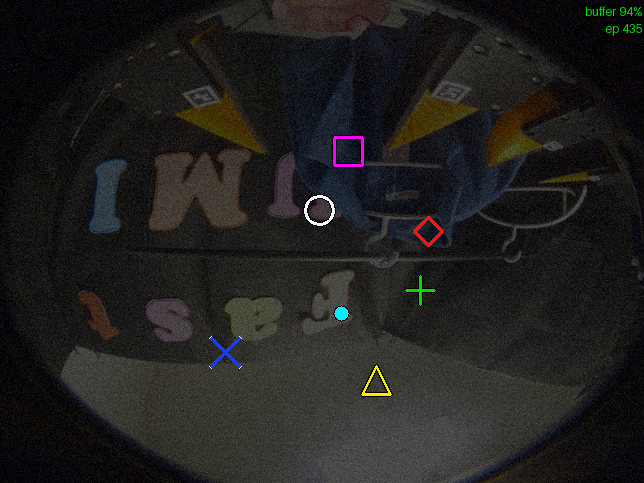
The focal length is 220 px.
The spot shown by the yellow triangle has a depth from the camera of 113cm.
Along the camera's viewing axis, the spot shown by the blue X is 81cm out.
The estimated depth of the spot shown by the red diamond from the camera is 29cm.
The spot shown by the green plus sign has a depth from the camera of 98cm.
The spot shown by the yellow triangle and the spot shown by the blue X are 99cm apart.
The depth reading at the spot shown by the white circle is 83cm.
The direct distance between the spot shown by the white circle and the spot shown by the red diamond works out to 58cm.
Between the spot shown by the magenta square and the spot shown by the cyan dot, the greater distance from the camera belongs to the spot shown by the cyan dot.
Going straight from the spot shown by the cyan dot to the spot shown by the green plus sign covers 43cm.
